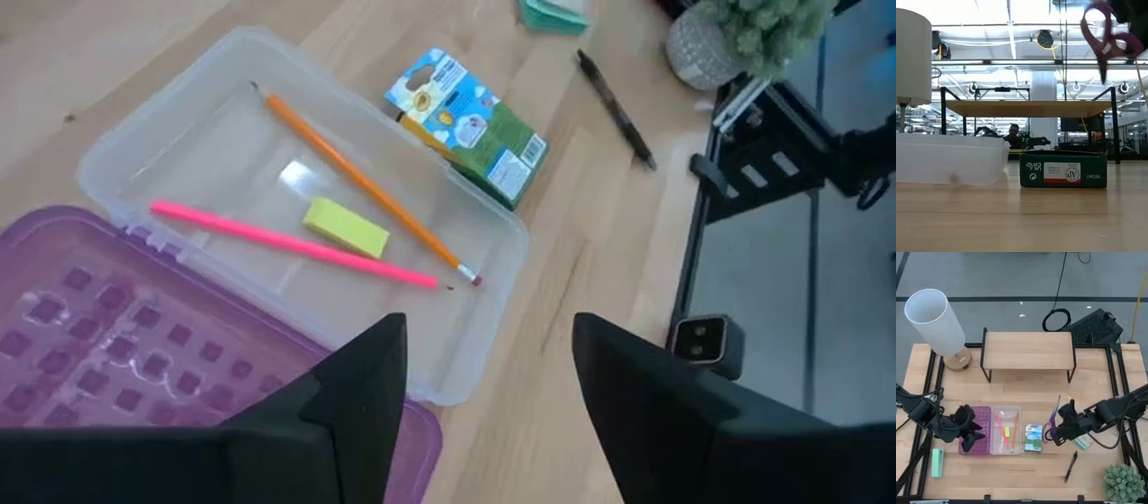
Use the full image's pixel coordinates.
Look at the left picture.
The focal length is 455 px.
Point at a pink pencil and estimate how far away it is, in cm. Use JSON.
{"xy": [287, 241], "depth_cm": 25.4}
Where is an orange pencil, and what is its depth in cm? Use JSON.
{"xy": [365, 181], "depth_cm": 29.0}
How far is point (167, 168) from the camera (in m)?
0.240
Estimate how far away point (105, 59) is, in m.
0.245
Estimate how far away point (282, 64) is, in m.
0.264
